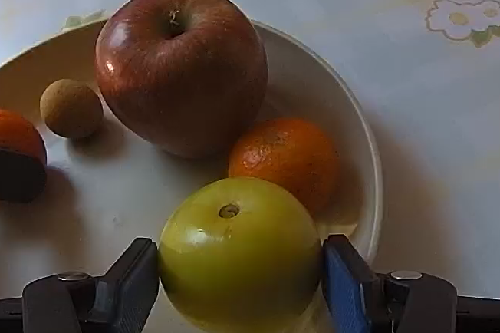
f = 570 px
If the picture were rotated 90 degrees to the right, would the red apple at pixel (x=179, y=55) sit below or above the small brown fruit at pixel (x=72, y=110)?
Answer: below
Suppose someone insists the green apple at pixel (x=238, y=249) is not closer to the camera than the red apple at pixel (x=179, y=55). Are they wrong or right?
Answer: wrong
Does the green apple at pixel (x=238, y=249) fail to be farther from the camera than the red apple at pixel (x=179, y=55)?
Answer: yes
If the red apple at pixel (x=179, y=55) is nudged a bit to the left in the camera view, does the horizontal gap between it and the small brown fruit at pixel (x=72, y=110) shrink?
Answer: yes
